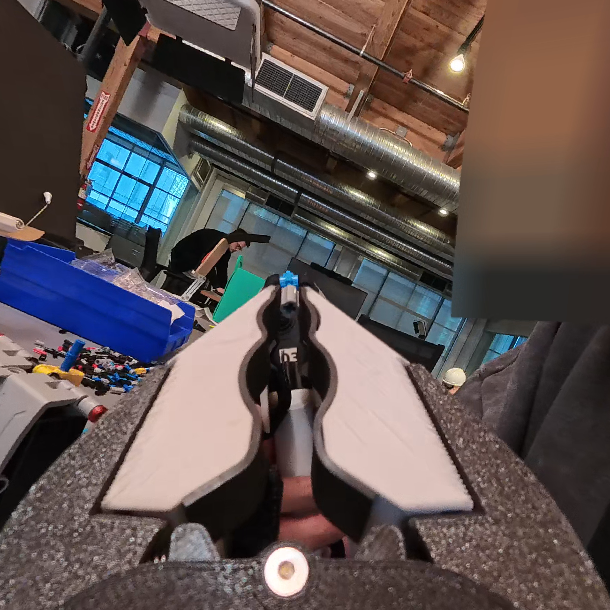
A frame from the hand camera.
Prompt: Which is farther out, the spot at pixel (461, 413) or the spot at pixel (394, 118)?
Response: the spot at pixel (394, 118)

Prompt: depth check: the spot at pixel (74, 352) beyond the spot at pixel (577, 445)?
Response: no

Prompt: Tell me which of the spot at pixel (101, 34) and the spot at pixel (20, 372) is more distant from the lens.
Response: the spot at pixel (101, 34)

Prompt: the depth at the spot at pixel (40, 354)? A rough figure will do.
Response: 46 centimeters

